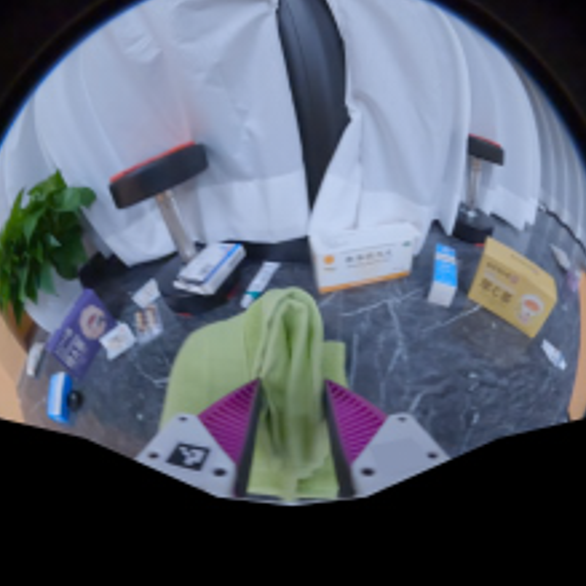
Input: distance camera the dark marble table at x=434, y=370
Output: 24.8 centimetres
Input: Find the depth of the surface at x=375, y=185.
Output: 33.2 centimetres
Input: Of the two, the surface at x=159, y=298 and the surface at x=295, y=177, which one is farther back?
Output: the surface at x=159, y=298
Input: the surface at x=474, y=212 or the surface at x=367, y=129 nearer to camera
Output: the surface at x=367, y=129
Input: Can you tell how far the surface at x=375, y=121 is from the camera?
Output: 25.5 centimetres
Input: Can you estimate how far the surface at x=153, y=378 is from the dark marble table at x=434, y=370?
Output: 39.7 centimetres
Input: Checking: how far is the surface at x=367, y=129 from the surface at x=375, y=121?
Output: 1.9 centimetres
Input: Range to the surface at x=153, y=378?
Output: 29.3 centimetres
